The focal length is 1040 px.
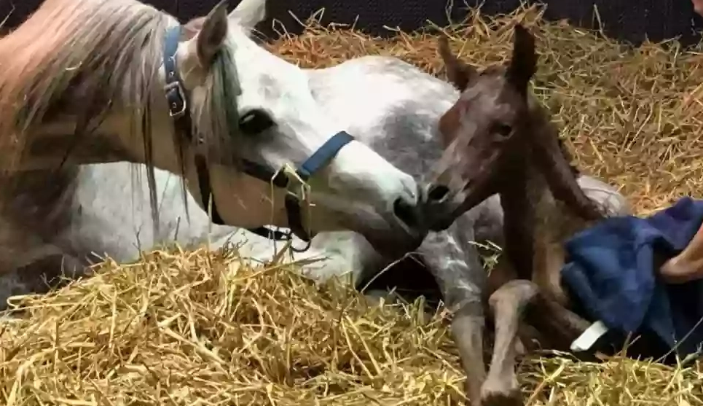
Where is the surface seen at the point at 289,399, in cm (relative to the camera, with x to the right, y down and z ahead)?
(-13, 40, 218)

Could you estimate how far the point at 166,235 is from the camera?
3.01 meters

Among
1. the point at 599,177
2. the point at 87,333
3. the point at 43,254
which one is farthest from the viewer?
the point at 599,177

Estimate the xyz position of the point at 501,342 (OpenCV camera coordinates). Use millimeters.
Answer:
(331, 307, 2316)

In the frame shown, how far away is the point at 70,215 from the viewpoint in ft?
9.34

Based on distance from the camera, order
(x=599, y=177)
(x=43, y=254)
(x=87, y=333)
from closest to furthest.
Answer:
(x=87, y=333)
(x=43, y=254)
(x=599, y=177)

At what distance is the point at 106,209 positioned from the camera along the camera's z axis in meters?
2.94

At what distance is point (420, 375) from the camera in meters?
2.38

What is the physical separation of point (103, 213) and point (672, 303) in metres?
1.54

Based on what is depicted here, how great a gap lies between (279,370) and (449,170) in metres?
0.60

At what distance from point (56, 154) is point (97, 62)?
301 millimetres

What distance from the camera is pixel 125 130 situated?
251 centimetres

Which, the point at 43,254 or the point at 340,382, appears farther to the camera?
the point at 43,254

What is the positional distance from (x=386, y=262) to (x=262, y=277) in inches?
23.5

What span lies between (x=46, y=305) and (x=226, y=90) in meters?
0.65

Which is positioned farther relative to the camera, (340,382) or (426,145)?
(426,145)

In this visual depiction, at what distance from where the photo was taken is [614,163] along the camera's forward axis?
4.02 metres

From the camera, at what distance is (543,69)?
4.44 metres

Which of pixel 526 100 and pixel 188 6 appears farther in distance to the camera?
pixel 188 6

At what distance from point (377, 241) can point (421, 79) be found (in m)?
1.03

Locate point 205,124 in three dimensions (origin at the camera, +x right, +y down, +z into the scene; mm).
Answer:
(-341, -184, 2412)

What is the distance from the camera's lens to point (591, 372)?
2.41m

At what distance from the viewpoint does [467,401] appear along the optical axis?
90.0 inches
